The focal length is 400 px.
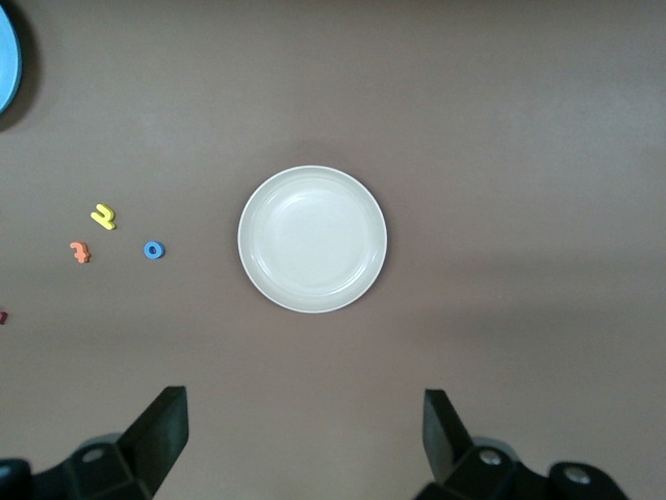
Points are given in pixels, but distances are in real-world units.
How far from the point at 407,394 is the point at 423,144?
35.9 cm

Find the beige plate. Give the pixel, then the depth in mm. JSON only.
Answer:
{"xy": [312, 240], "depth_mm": 555}

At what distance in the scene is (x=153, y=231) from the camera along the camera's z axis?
567mm

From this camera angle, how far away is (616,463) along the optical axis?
0.603 m

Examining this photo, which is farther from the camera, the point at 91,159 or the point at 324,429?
the point at 324,429

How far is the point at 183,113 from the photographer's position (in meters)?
0.537

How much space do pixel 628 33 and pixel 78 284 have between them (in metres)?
0.815

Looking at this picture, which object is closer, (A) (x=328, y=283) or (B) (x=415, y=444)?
(A) (x=328, y=283)

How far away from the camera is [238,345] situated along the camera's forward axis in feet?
1.945

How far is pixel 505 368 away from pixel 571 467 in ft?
1.750

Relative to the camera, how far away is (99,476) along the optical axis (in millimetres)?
98

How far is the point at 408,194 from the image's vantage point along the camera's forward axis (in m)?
0.546

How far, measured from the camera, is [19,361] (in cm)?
61.1

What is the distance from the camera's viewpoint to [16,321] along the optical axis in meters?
0.599

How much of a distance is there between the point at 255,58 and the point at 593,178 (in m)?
0.475

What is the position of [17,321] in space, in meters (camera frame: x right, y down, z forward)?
(-0.478, 0.105, 0.599)

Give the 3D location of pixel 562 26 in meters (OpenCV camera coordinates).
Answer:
(0.286, -0.284, 0.503)

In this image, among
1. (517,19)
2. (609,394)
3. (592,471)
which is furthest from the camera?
(609,394)
